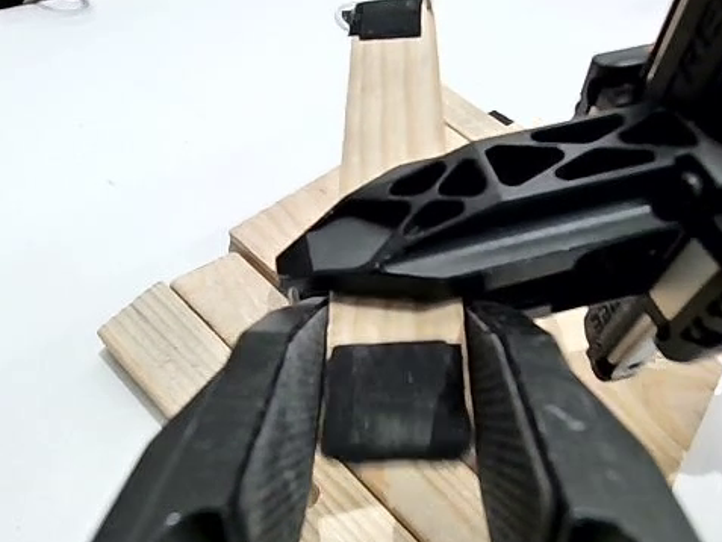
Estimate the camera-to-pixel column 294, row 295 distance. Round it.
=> It's about 11 centimeters away.
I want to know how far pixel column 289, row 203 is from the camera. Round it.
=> 26 centimeters, roughly.
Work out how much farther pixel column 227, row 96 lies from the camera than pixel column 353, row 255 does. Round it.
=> It's 25 centimeters farther away.
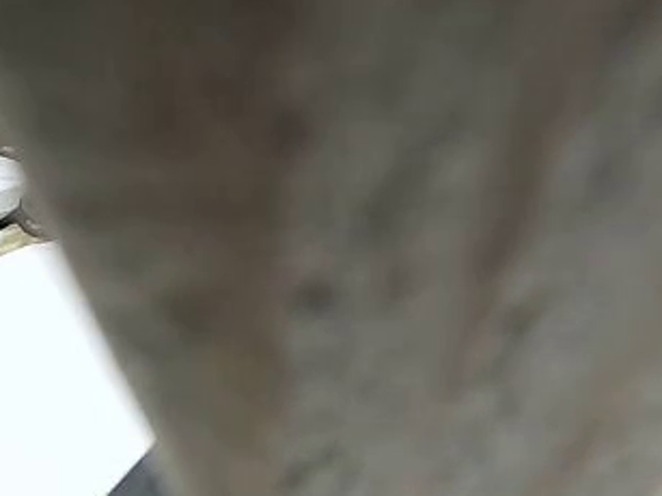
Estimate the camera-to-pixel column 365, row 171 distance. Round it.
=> It's about 4 centimeters away.
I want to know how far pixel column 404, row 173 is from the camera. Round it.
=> 4 centimeters, roughly.
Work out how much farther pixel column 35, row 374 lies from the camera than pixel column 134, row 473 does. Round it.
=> It's 29 centimeters farther away.
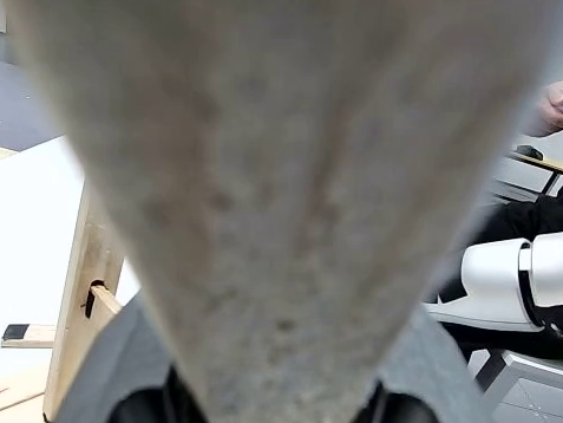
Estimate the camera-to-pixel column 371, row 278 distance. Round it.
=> It's about 4 centimeters away.
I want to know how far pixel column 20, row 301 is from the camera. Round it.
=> 41 centimeters, roughly.
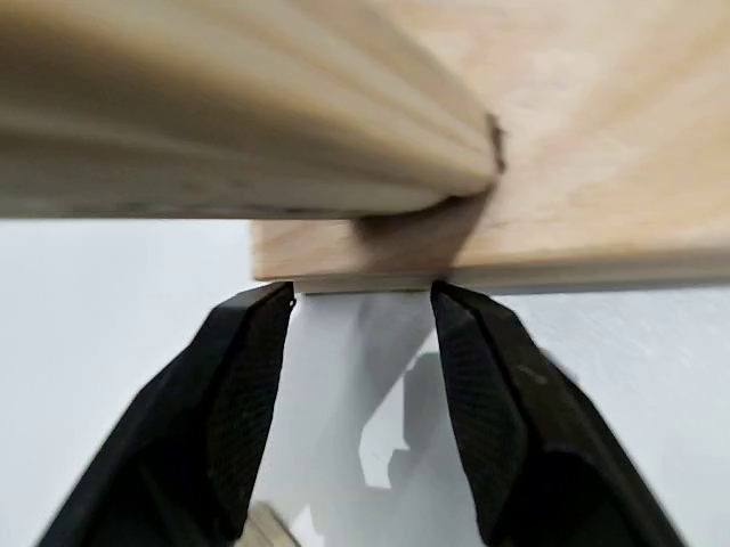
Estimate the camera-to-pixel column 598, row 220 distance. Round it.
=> It's about 7 centimeters away.
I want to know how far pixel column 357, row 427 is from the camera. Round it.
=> 12 centimeters, roughly.
